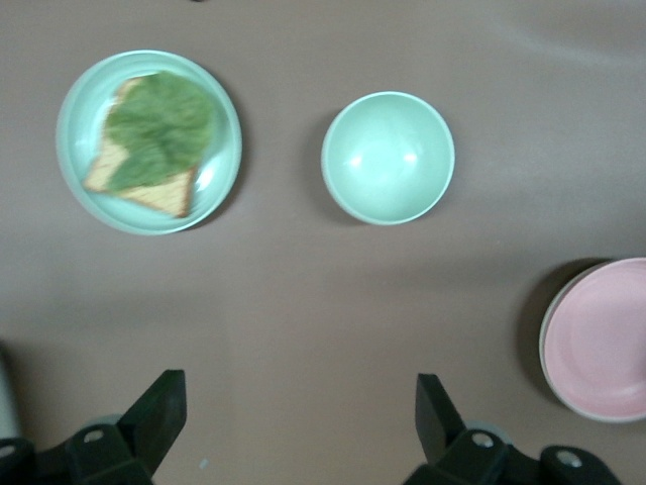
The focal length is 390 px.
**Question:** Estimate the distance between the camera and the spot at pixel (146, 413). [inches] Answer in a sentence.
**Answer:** The spot at pixel (146, 413) appears at a camera distance of 4.7 inches.

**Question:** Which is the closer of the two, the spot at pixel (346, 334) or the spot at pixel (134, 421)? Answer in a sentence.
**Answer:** Between the spot at pixel (346, 334) and the spot at pixel (134, 421), the one more in the foreground is the spot at pixel (134, 421).

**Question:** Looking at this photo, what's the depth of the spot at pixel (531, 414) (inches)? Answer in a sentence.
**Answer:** From the lens, the spot at pixel (531, 414) is about 19.3 inches away.

